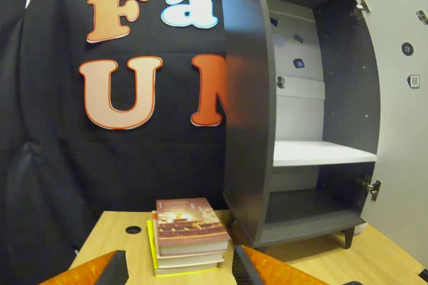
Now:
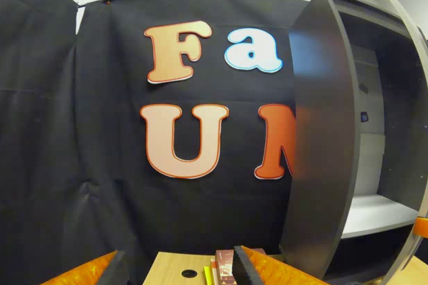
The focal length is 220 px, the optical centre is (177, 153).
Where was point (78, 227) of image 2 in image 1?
[22, 187]
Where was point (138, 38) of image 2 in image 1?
[82, 6]
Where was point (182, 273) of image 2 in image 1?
[126, 230]
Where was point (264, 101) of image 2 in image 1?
[198, 52]
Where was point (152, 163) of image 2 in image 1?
[90, 116]
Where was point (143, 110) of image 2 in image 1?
[82, 67]
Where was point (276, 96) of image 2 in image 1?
[210, 48]
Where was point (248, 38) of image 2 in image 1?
[185, 0]
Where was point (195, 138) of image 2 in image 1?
[131, 89]
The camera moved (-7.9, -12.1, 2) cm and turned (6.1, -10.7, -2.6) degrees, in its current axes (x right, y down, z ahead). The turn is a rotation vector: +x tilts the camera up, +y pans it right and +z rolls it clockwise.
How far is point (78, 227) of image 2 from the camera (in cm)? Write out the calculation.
Match in image 1: (22, 187)
Lens distortion: too large to triangulate
Estimated depth ~ 73.8 cm
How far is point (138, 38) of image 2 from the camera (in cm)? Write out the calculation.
Match in image 1: (82, 6)
Lens distortion: too large to triangulate
Estimated depth ~ 78.5 cm
